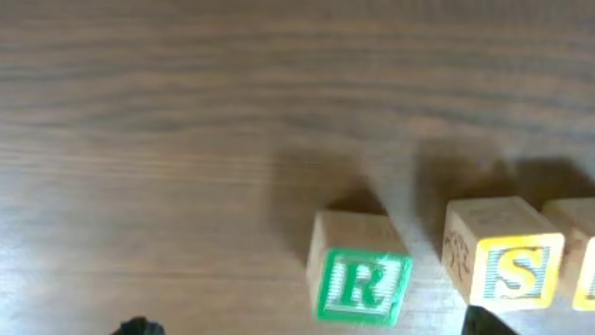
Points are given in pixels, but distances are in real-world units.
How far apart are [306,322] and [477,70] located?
0.405ft

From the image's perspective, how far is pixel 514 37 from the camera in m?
0.16

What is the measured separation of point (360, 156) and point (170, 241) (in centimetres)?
8.2

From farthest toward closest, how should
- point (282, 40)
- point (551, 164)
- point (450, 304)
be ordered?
point (450, 304)
point (551, 164)
point (282, 40)

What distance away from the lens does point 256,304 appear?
7.70 inches

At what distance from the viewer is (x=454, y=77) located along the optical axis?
166mm

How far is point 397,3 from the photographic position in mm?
156

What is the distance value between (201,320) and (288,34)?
0.12 m

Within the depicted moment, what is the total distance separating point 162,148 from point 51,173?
43mm

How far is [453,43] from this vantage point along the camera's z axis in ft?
0.53

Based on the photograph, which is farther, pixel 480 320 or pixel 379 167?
pixel 379 167

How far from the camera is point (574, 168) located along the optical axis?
0.18 metres

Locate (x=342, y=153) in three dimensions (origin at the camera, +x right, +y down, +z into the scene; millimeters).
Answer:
(17, -5, 173)

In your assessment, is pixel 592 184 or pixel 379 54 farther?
pixel 592 184

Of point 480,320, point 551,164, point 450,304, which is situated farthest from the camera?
point 450,304

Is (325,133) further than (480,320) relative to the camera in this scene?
Yes

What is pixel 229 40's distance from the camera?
15.8 centimetres

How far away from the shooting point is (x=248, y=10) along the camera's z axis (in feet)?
0.51

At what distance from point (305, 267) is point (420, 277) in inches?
1.94

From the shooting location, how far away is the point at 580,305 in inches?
6.54

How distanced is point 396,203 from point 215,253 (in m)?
0.07

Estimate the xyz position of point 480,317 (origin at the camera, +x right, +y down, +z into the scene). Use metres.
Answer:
(0.037, 0.031, 0.094)

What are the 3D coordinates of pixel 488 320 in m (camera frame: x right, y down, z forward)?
(0.038, 0.030, 0.090)
